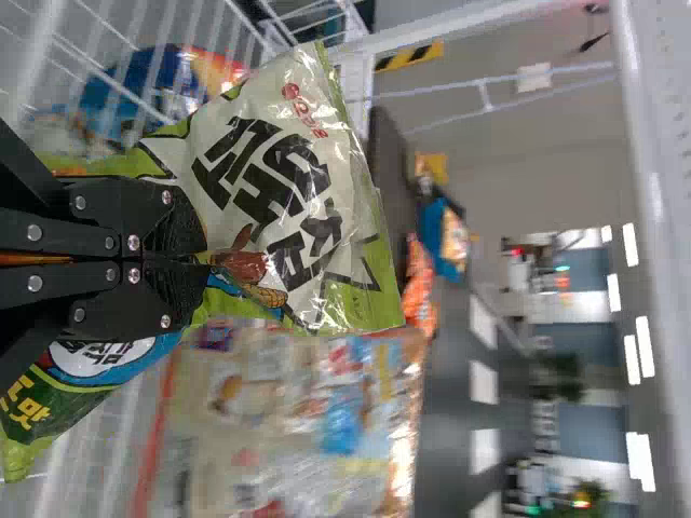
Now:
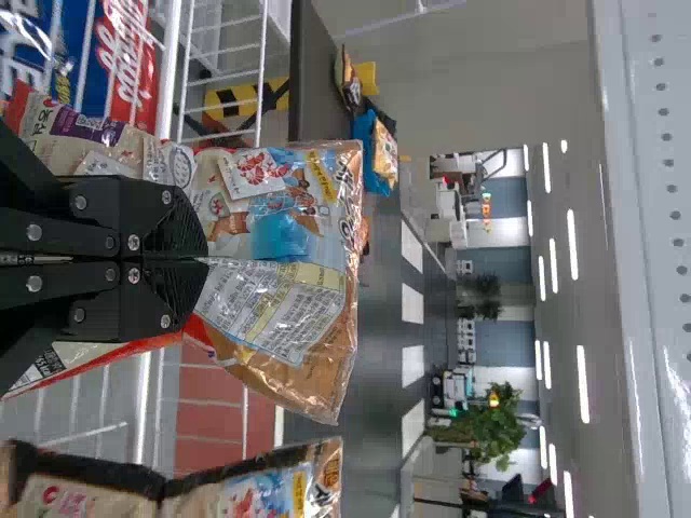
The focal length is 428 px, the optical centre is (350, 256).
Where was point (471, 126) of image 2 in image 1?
[542, 209]
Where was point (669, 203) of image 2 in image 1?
out of view
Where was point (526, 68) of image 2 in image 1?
[597, 156]
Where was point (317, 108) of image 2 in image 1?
[390, 202]
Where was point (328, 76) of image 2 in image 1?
[399, 169]
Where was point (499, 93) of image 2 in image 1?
[570, 179]
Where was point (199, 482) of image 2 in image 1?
out of view
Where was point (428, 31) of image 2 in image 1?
[495, 126]
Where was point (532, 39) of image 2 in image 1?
[602, 130]
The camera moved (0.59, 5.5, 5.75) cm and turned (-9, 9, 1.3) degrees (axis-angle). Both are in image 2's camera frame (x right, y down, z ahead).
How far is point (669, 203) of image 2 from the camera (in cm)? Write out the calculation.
Same point in image 1: out of view, so can't triangulate
Depth by eye: about 24.2 cm
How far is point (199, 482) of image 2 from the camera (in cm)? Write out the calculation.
Same point in image 1: out of view, so can't triangulate
Depth by eye: about 24.5 cm
